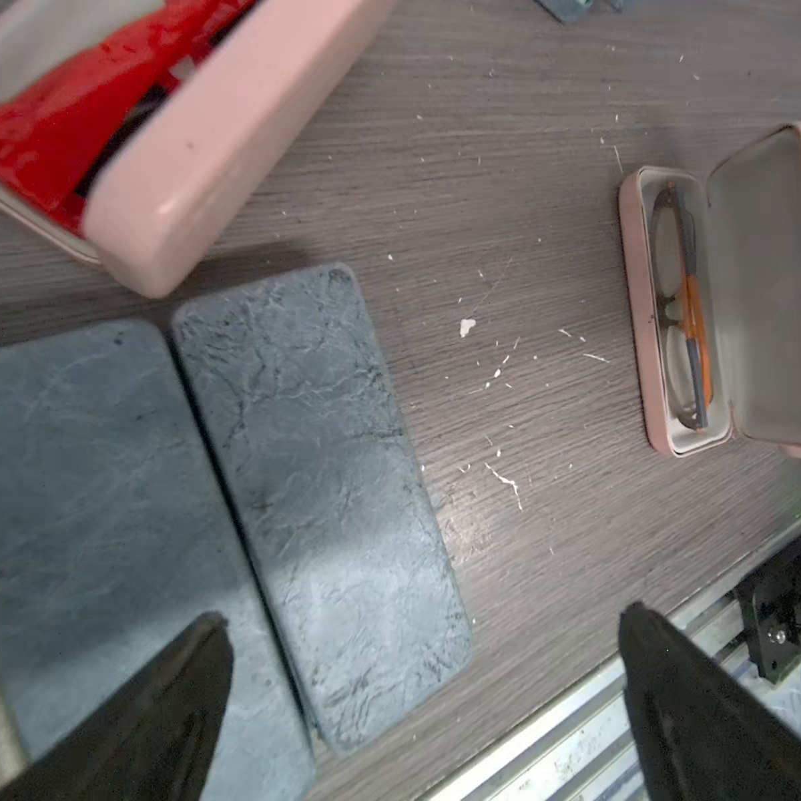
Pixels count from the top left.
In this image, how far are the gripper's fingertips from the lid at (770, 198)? Approx. 291 mm.
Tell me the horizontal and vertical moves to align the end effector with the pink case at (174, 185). Left 54 mm and up 81 mm.
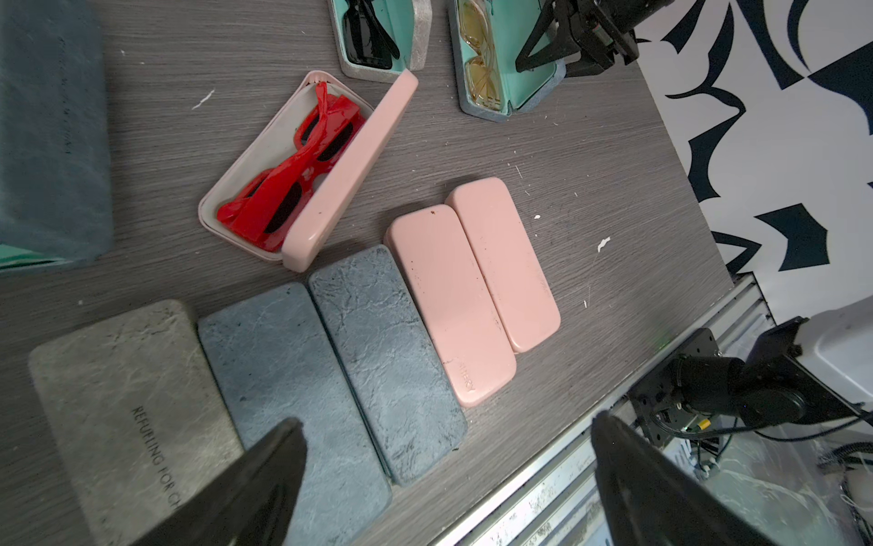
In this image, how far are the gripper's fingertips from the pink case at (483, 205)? Approx. 235 mm.
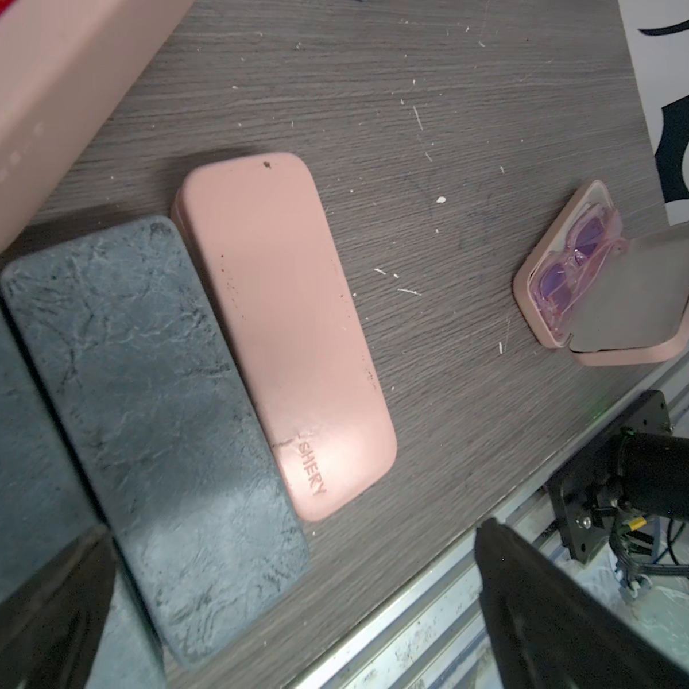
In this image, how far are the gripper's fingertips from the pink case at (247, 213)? Approx. 129 mm.
